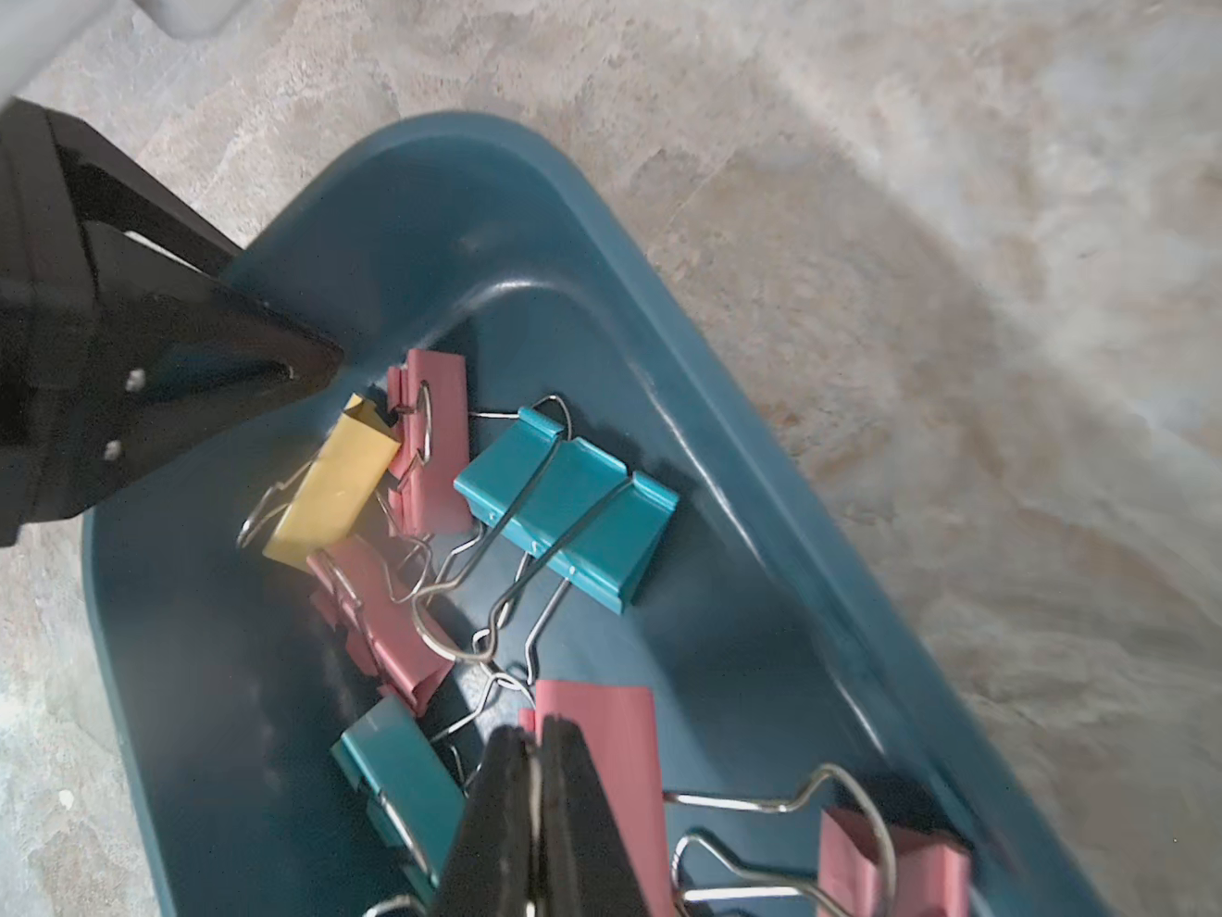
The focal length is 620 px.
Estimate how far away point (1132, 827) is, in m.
0.124
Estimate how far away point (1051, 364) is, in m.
0.139
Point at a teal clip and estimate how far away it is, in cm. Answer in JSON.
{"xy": [382, 752], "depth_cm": 17.3}
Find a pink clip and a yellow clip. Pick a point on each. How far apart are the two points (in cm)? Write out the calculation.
Pink clip: at (425, 386), depth ≈ 18.5 cm
Yellow clip: at (345, 471), depth ≈ 18.8 cm
Offset across the image ≈ 3.4 cm
Depth offset = 18.8 − 18.5 = 0.3 cm
Straight-line distance = √(offset across the image² + depth offset²) = √(3.4² + 0.3²) = 3.4 cm
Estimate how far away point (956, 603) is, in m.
0.141
